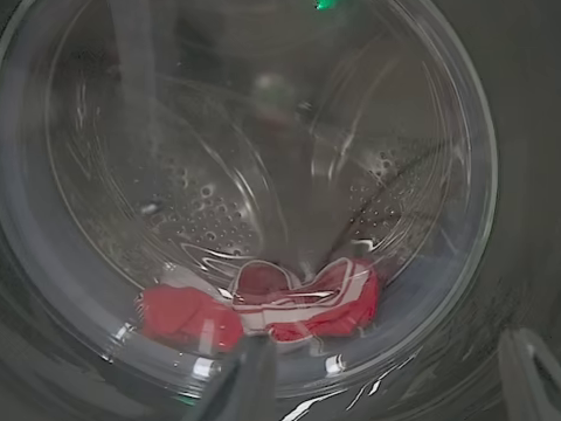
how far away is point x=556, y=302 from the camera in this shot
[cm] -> 34.3
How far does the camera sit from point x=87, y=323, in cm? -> 41.8
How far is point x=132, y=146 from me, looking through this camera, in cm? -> 45.2
